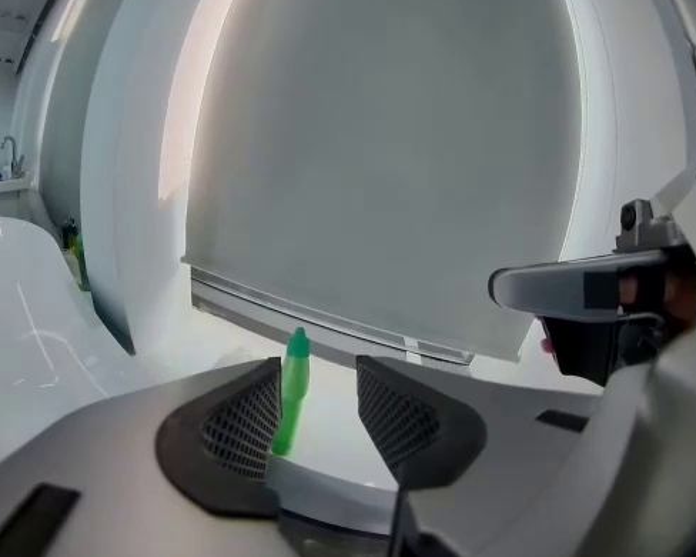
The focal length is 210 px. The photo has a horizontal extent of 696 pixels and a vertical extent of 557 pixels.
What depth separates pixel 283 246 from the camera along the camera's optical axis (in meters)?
0.384

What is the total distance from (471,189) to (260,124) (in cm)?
38.3

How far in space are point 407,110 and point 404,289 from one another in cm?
29.4

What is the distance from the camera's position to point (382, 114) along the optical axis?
0.285 m

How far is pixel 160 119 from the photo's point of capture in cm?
25.1

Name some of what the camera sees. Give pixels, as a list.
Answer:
- bottle (291, 389)

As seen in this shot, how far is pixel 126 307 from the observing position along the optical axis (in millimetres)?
315

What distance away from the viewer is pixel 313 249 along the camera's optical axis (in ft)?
1.234

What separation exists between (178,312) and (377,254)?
536mm

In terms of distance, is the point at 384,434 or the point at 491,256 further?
the point at 491,256

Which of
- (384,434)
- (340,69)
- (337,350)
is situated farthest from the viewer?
(337,350)

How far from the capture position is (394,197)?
0.327m

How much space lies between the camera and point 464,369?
0.558 metres

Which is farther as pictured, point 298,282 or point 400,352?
point 400,352

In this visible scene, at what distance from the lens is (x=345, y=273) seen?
380 mm

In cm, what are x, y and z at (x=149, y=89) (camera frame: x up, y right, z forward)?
(33.6, -35.1, 19.9)

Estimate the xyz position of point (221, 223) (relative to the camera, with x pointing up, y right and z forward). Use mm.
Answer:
(111, -261, 389)

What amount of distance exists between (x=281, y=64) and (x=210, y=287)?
0.653 meters
